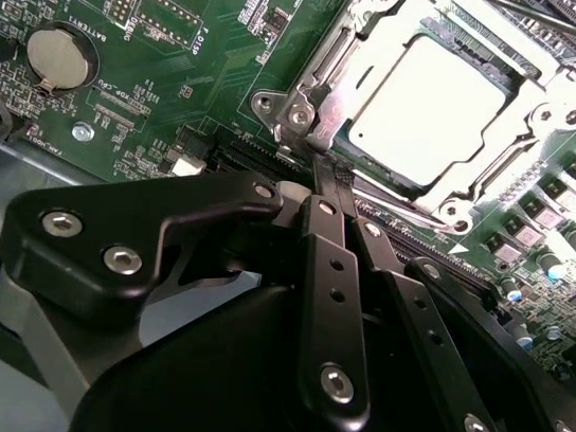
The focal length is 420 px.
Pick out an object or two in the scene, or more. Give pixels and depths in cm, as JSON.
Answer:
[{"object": "thin lever rod", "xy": [517, 6], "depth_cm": 12.6}, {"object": "cpu cover", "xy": [353, 79], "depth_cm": 13.5}]

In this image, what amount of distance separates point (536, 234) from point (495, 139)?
4.8cm

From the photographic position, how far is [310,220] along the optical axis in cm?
10.9

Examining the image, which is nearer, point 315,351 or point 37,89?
point 315,351

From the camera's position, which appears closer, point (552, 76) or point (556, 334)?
point (552, 76)

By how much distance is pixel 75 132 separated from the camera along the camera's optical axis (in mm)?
156

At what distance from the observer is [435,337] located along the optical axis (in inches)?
3.36

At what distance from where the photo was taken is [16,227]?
0.069 m

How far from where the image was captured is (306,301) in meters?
0.079

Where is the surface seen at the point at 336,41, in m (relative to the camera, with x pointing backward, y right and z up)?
(-0.130, 0.015, 0.055)

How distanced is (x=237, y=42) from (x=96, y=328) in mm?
103

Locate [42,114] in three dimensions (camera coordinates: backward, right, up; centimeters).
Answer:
(-15.5, -9.1, 3.8)

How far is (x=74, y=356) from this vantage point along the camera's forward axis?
64mm

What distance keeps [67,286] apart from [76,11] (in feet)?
0.355

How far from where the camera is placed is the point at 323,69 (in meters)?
0.134

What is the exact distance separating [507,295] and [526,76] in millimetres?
96

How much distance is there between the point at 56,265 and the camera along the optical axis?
6.7cm

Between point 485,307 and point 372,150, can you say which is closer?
point 372,150
